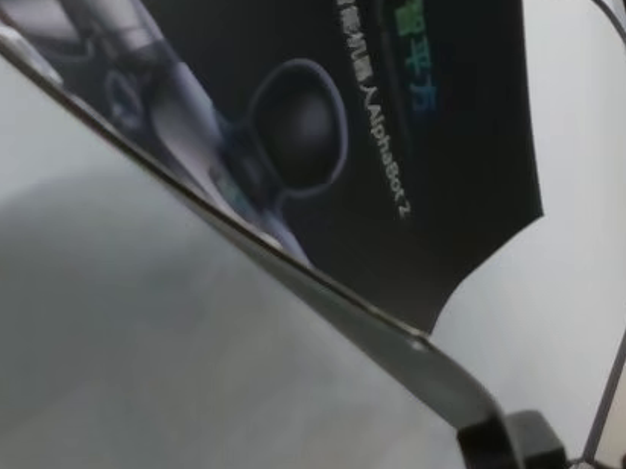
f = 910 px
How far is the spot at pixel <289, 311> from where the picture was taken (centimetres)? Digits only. 45.9
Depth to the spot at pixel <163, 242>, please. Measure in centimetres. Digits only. 39.1
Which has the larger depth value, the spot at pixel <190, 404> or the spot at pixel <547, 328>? spot at pixel <547, 328>
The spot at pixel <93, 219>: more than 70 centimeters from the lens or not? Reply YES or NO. NO
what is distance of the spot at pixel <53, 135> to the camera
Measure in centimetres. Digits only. 35.2
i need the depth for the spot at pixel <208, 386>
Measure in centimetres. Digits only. 39.5
